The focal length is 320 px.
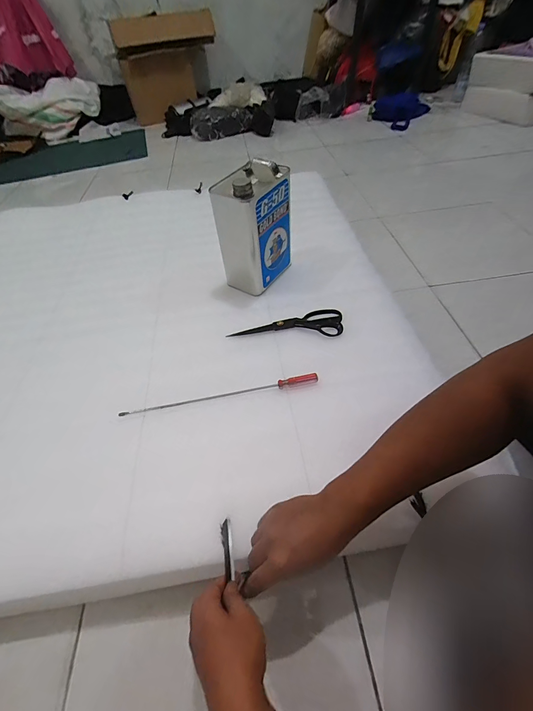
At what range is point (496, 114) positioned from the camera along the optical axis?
1688mm

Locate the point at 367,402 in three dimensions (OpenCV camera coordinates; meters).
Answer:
(0.172, 0.080, 0.544)

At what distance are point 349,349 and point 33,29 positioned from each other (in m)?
2.58

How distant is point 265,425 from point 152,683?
0.36 m

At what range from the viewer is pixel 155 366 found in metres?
0.64

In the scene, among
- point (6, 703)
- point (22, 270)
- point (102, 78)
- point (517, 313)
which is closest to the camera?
point (6, 703)

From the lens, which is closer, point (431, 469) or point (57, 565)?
point (431, 469)

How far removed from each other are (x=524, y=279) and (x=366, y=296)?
1.489 feet

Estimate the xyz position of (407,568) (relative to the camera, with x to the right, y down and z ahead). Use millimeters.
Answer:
(195, 295, 440)

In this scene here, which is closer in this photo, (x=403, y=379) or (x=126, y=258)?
(x=403, y=379)

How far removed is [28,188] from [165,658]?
2.06 meters

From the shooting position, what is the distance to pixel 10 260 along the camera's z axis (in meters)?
0.92

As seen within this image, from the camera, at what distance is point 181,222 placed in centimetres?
97.8

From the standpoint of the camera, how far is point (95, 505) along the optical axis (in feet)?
1.59

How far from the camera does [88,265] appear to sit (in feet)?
2.88

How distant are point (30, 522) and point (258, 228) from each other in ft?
2.08

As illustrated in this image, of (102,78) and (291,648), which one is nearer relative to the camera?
(291,648)

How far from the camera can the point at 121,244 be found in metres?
0.93

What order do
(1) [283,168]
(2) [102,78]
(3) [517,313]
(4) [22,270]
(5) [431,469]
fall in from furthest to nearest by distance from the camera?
(2) [102,78] → (4) [22,270] → (3) [517,313] → (1) [283,168] → (5) [431,469]

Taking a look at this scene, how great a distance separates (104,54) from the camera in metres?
2.01

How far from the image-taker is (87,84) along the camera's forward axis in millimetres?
1933

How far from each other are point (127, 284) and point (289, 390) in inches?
21.13

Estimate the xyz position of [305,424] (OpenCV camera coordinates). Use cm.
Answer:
(6.4, 11.3, 52.3)
